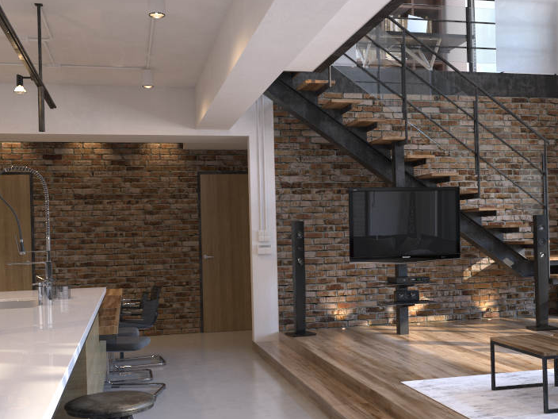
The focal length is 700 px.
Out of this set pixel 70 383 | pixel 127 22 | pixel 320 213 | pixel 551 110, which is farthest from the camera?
pixel 551 110

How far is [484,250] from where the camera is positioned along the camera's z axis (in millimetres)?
7754

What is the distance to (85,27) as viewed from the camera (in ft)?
17.8

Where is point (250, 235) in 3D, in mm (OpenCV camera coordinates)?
(-308, 285, 7778)

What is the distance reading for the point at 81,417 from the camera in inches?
106

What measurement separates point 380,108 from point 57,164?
13.5 ft

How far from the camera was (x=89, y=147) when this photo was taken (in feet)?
29.9

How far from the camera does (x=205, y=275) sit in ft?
30.6

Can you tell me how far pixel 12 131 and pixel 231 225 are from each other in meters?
3.16

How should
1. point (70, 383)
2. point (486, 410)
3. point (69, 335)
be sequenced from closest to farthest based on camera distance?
point (69, 335), point (70, 383), point (486, 410)

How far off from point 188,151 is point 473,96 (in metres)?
3.71

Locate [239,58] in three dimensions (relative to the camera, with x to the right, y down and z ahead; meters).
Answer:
(-0.25, -0.98, 4.61)

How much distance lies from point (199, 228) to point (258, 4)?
572 centimetres

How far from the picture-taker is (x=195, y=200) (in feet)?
30.7

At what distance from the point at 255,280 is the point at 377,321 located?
1.50 m

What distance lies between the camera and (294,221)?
7.82m

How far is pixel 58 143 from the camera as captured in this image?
356 inches

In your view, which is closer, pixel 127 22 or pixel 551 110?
pixel 127 22

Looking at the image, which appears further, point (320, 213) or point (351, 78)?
point (320, 213)

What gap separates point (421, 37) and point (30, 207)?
5.23m

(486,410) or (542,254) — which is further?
(542,254)

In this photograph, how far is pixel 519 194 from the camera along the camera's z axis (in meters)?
7.34

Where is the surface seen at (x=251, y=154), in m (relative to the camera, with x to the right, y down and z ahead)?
(-0.30, -0.60, 7.76)
